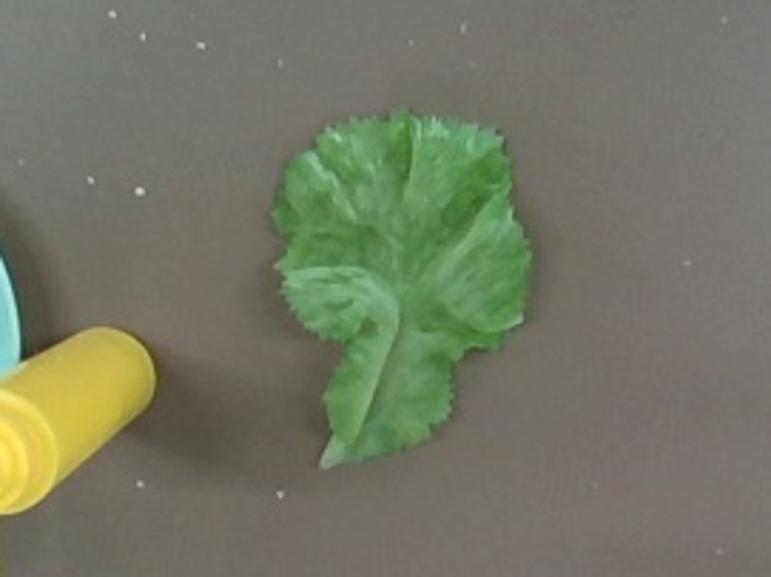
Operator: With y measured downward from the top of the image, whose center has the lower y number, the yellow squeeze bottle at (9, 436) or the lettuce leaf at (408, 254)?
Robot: the lettuce leaf
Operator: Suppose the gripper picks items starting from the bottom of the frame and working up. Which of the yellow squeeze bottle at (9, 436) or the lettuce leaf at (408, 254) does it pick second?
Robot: the lettuce leaf
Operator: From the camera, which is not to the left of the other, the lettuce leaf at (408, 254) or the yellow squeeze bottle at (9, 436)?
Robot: the lettuce leaf
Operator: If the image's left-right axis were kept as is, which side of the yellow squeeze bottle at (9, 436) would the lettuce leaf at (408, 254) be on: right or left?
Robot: right
